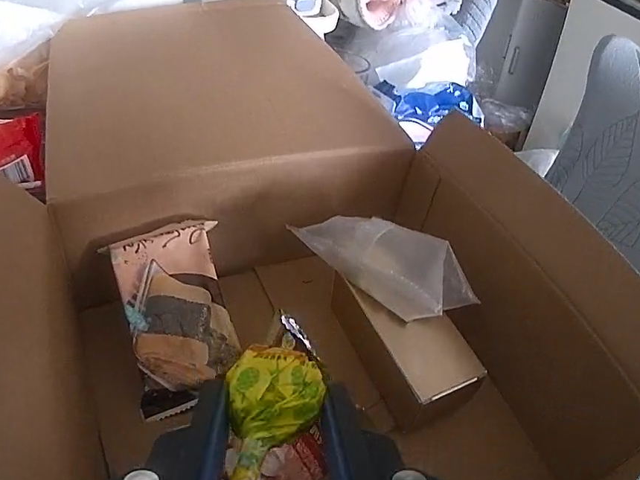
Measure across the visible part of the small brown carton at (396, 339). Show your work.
Physical size ~ 4.9 cm
Endpoints: (360, 360), (437, 317)
Size in the image = sqrt((437 - 360)**2 + (360 - 317)**2) = 88 px
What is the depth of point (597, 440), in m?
0.179
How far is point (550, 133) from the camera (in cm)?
149.9
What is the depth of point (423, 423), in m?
0.230
